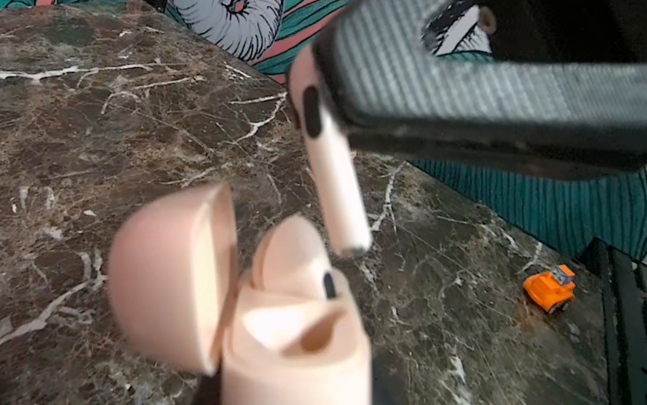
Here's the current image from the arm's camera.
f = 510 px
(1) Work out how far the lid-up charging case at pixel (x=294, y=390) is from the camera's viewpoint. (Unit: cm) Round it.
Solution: 7cm, roughly.
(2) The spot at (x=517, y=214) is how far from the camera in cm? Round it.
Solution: The camera is 70cm from the spot at (x=517, y=214).
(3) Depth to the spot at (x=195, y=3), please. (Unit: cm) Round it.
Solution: Roughly 80cm from the viewpoint.
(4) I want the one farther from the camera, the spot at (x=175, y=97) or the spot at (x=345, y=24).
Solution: The spot at (x=175, y=97) is more distant.
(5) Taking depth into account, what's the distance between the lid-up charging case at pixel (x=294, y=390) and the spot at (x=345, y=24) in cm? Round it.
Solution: I get 5cm.
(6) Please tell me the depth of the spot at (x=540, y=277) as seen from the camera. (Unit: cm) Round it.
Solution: Looks like 51cm.
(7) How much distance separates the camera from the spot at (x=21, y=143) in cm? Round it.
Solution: Maybe 40cm.
